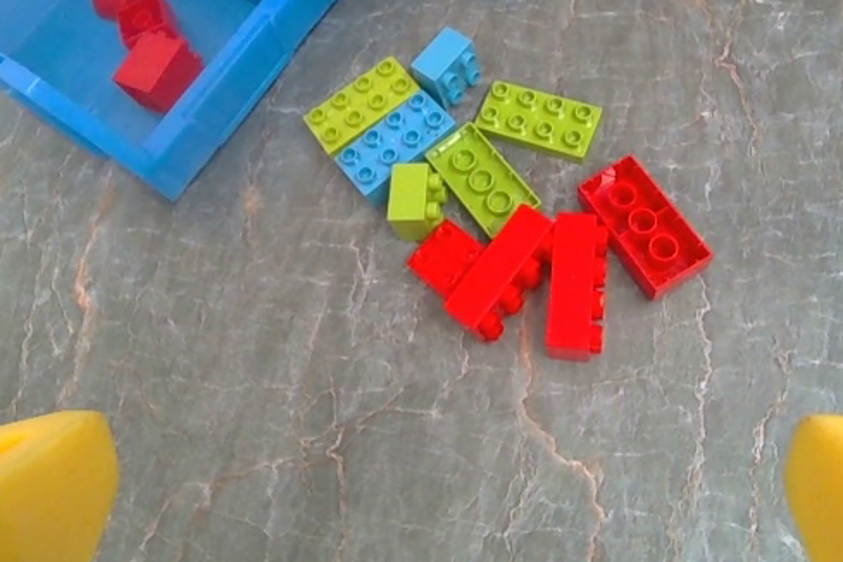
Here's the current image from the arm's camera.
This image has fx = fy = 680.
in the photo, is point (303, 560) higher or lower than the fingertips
Point (303, 560) is lower in the photo.
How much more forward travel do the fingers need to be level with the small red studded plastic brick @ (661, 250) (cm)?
About 21.0 cm, forward only.
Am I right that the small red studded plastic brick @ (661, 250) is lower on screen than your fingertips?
No.
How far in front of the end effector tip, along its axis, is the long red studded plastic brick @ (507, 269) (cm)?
About 20.0 cm.
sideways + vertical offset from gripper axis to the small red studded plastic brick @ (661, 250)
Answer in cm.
It's 10.1 cm to the right and 9.3 cm down.
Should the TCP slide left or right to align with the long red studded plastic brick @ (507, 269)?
That's right.
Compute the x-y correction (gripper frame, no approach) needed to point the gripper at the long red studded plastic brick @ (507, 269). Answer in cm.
Aligning the claw with the long red studded plastic brick @ (507, 269) in the gripper frame takes 2.7 cm to the right and 9.8 cm down.
